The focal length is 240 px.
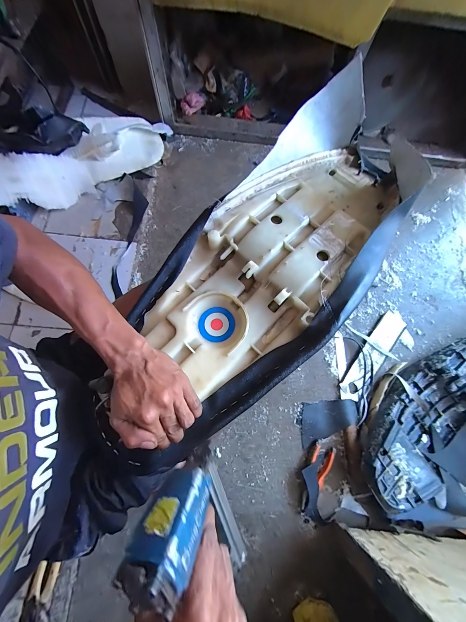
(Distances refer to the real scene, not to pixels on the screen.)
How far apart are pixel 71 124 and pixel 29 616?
47.03 inches

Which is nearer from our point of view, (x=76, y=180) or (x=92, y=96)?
(x=76, y=180)

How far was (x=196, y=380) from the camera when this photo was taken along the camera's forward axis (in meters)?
0.34

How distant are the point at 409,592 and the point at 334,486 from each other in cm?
23.2

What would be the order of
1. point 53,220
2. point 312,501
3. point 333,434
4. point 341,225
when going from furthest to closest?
point 53,220, point 333,434, point 312,501, point 341,225

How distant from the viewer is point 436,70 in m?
0.75

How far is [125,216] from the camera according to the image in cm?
75.8

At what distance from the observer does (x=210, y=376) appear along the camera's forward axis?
1.125 ft

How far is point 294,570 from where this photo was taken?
1.820ft

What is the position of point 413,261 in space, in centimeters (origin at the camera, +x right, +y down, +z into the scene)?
(62.2, -17.0, 81.1)

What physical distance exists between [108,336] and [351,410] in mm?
634

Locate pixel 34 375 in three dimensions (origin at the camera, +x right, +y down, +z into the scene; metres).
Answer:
(-0.251, 0.081, 0.297)

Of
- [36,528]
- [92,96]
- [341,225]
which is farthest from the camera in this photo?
[92,96]

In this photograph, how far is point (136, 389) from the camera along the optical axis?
283 millimetres

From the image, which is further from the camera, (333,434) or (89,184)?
(89,184)

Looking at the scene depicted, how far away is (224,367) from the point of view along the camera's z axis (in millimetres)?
348

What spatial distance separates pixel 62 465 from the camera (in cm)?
31.5

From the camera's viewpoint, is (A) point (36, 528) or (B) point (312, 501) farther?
(B) point (312, 501)

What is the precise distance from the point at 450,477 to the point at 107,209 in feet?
3.91

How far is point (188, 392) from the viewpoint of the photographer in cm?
31.3

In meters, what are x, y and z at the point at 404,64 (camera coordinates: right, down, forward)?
(0.536, -0.770, 0.735)

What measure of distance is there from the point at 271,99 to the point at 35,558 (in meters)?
1.28

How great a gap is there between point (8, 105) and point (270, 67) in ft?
2.67
